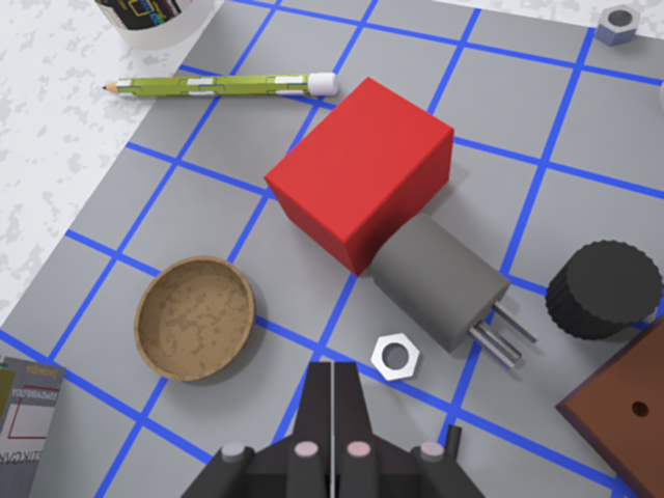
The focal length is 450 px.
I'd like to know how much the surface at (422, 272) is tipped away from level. 8°.
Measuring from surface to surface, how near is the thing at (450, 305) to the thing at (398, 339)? 6 millimeters.
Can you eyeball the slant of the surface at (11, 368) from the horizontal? 90°.
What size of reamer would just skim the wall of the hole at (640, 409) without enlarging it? 5 millimeters.
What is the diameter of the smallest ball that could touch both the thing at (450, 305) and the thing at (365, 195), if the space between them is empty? 10 millimeters.
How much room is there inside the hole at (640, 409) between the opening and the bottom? 8 millimeters.
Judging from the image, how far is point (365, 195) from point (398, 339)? 57 millimeters.
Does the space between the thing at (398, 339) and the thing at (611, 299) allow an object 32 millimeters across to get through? Yes.
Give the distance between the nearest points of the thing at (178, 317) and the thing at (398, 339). 49 millimeters.
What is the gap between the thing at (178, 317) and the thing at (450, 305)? 50 millimeters.
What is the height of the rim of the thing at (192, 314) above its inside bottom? 10 millimeters.
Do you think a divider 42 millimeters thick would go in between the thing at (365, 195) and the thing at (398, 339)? No.
